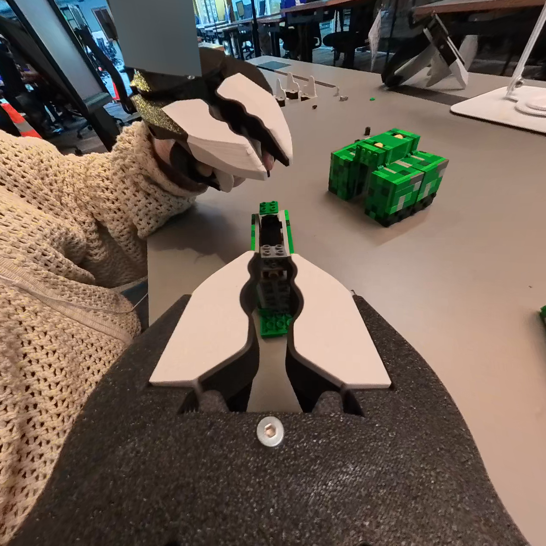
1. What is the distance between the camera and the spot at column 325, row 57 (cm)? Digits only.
390.8
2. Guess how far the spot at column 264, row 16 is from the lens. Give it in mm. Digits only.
3605
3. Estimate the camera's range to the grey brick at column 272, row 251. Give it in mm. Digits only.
145
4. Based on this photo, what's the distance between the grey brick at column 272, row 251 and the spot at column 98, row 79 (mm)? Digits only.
899
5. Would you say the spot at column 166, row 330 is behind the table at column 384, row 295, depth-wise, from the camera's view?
No
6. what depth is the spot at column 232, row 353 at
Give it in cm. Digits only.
7.0
